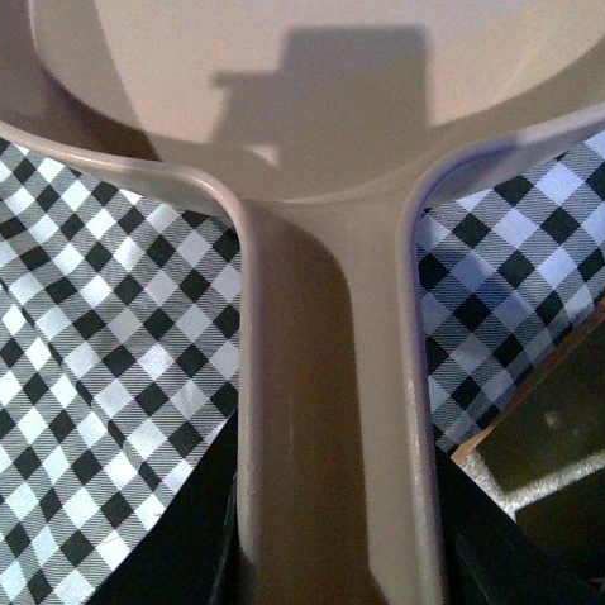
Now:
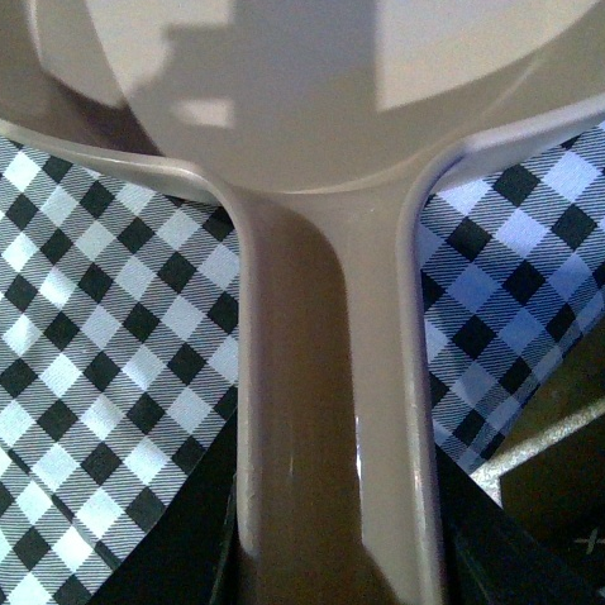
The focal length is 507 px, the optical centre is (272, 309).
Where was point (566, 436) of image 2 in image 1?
[587, 475]
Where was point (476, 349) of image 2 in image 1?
[473, 324]
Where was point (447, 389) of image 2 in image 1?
[447, 356]
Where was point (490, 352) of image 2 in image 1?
[485, 327]
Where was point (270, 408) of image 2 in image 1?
on the gripper
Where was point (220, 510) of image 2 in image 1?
on the gripper
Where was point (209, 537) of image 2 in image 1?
on the gripper
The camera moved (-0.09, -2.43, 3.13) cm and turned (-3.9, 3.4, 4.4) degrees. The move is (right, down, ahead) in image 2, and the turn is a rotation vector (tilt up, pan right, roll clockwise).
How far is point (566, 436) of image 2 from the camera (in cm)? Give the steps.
Match in image 1: (587, 475)
Lens distortion: small
Corrected for the turn = (587, 475) rotated by (3.9, -3.4, -4.4) degrees = (551, 411)
Parallax in y = 411 − 436 = -25 px
Pixels from centre = 411 − 309 = 102 px
Depth = (focal length × move down − pixels from centre × move ahead) / parallax = (507 × (-2.43) − 102 × 3.13) / (-25) = (-1232.01 − 319.26) / (-25) = -1551.27 / (-25) = 62.1 cm
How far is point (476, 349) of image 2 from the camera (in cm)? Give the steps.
Match in image 1: (473, 324)
Lens distortion: small
Corrected for the turn = (473, 324) rotated by (3.9, -3.4, -4.4) degrees = (438, 276)
Parallax in y = 276 − 349 = -73 px
Pixels from centre = 276 − 309 = -33 px
Depth = (focal length × move down − pixels from centre × move ahead) / parallax = (507 × (-2.43) − (-33) × 3.13) / (-73) = (-1232.01 − (-103.29)) / (-73) = -1128.72 / (-73) = 15.5 cm
